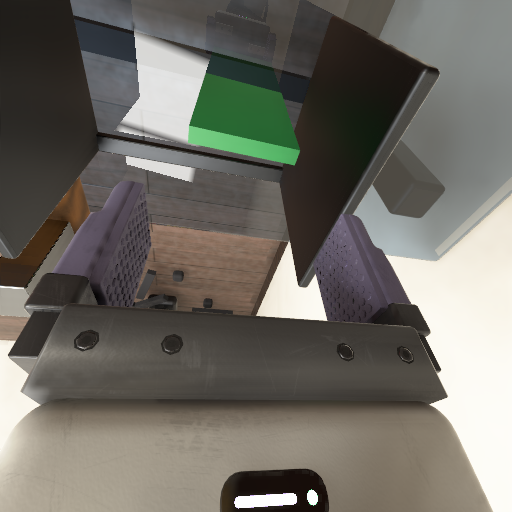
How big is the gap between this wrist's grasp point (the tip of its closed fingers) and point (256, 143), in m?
0.088

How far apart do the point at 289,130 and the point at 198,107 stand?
7.3cm

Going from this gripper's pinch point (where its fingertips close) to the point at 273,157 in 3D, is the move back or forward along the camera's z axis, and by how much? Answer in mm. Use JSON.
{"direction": "forward", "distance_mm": 65}

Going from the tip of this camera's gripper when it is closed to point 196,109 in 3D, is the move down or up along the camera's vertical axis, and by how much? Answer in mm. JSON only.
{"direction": "up", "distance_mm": 97}

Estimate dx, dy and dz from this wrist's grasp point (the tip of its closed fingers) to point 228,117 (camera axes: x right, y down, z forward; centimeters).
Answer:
(-1.4, -9.3, 7.1)

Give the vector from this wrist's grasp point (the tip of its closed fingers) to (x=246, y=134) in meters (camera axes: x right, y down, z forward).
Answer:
(0.000, -0.074, 0.058)

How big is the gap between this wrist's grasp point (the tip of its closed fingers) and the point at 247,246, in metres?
1.469

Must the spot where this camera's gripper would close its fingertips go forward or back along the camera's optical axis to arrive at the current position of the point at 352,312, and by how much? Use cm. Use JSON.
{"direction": "back", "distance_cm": 2.5}

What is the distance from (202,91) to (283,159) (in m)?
0.100

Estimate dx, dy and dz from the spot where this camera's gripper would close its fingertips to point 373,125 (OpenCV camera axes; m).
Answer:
(0.073, -0.061, 0.019)

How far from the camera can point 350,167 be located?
169 millimetres

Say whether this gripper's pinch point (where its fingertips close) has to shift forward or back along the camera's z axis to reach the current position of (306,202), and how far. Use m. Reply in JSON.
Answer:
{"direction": "forward", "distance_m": 0.109}

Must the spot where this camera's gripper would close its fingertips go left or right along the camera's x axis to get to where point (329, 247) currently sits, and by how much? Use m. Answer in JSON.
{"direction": "right", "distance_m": 0.044}

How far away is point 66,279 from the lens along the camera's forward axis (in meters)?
0.070

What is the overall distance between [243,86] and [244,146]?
0.118m

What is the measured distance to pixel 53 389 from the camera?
0.049 m

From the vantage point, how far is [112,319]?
0.199 feet

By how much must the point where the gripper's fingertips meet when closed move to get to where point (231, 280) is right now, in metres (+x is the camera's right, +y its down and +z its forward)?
(-0.166, 0.186, 1.715)

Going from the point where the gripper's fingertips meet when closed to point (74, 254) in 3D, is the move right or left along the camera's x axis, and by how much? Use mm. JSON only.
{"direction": "left", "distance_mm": 47}

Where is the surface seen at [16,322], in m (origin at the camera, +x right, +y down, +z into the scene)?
(-1.961, 0.544, 2.146)
